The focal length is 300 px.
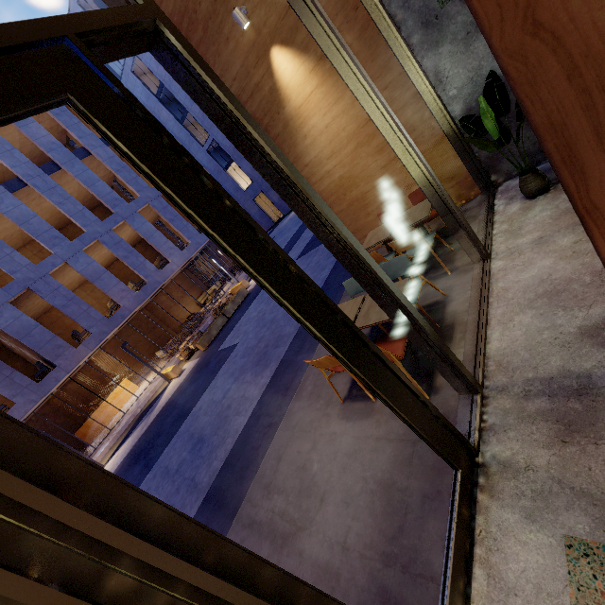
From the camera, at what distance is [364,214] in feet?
21.4

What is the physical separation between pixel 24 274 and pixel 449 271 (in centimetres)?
1824

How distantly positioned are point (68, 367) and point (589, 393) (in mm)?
18083

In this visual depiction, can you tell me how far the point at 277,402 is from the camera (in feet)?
20.2

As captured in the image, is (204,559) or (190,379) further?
(190,379)

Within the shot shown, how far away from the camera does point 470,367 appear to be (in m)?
2.96

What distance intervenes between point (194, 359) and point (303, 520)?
12.9 metres

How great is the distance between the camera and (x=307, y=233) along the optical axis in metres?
16.9

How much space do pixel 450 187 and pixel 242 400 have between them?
21.0 feet

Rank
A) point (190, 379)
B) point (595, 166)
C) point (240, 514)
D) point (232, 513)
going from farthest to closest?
point (190, 379)
point (232, 513)
point (240, 514)
point (595, 166)

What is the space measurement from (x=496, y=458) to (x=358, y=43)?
560 cm

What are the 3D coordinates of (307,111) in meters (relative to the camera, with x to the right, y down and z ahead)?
(0.09, -3.50, 5.52)

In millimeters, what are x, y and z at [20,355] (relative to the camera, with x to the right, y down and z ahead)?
(-17286, 3272, 18531)

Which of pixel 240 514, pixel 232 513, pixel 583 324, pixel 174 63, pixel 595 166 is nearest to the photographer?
pixel 595 166

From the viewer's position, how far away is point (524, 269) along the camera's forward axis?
11.2 feet

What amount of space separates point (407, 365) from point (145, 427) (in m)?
12.5

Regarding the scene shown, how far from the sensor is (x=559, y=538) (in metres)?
1.79

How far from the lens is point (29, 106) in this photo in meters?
1.16

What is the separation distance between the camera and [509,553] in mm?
1899

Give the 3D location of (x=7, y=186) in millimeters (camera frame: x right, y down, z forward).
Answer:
(-14786, -5796, 15141)

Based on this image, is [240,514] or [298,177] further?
[240,514]

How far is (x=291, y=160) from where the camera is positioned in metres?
6.34

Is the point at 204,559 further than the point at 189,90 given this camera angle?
No
